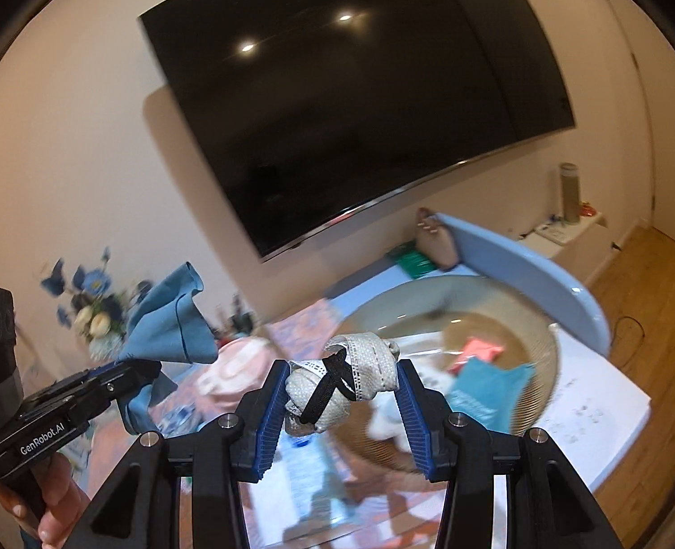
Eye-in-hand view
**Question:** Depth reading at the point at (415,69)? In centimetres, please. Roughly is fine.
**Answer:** 38 cm.

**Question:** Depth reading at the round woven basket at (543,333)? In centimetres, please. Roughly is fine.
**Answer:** 24 cm.

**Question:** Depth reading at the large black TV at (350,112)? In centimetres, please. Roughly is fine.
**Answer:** 39 cm.

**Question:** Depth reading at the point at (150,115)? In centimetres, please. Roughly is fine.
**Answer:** 37 cm.

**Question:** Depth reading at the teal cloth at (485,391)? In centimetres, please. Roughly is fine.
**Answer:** 24 cm.

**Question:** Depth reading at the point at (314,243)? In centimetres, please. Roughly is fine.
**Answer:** 58 cm.

